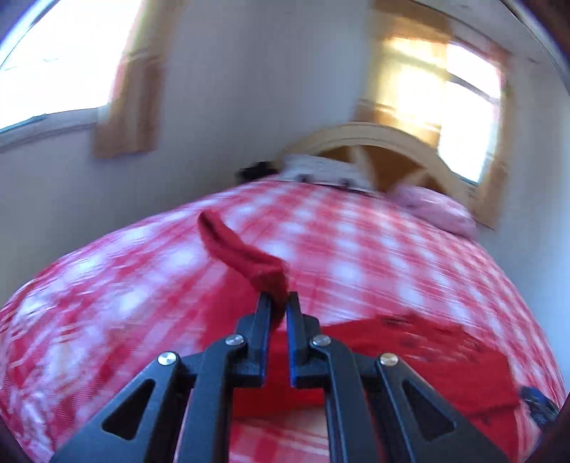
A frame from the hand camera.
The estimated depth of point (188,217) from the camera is 57.4 centimetres.
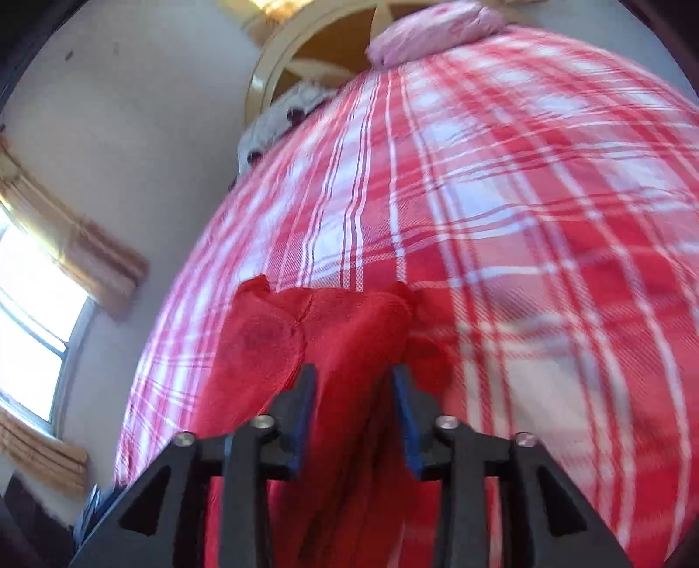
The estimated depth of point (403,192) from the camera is 26.0 centimetres.
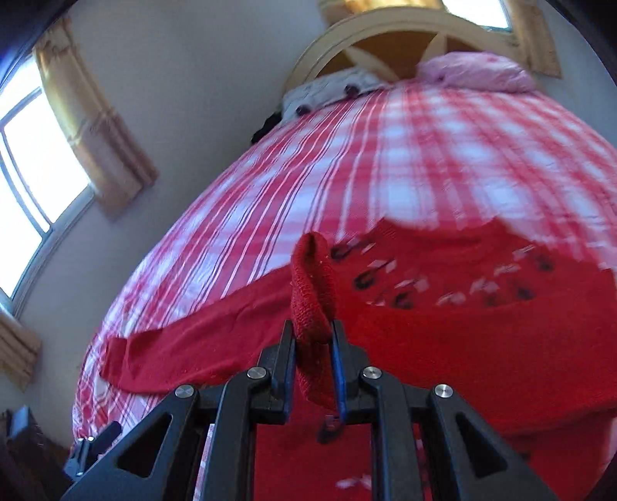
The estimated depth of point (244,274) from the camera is 34.4 centimetres.
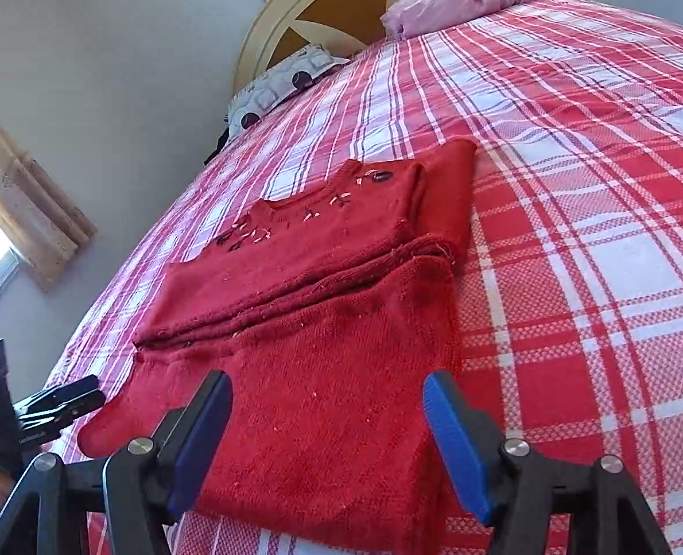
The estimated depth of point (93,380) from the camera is 33.1 centimetres.
